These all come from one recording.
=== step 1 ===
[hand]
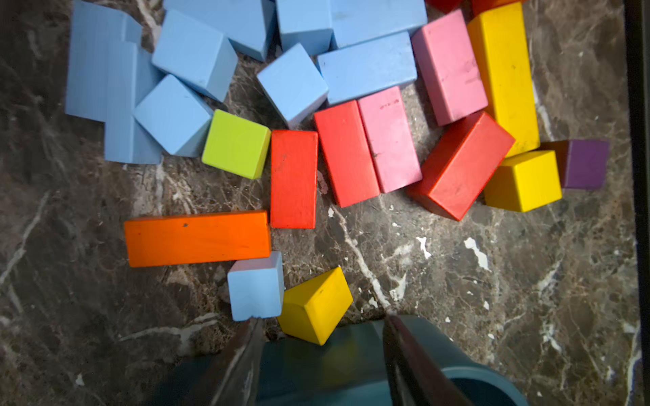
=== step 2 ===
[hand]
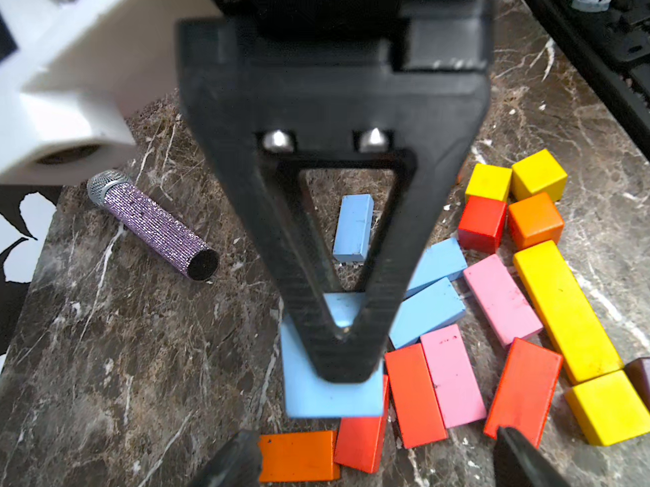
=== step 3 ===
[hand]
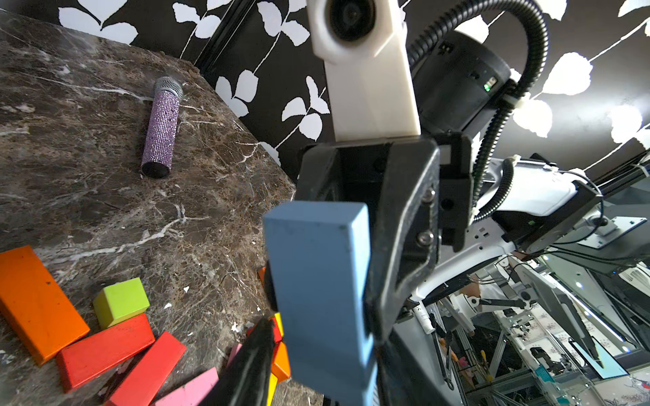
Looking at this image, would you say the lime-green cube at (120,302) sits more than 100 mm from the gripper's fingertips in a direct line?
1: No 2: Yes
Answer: 2
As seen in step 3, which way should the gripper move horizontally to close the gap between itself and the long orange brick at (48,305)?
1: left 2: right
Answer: 1
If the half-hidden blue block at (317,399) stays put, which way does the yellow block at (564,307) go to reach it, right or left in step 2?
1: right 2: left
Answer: 2
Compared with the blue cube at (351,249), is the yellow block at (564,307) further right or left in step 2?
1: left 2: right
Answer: 2
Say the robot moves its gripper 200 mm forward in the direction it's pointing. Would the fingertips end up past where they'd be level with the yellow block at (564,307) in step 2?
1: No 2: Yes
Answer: 2
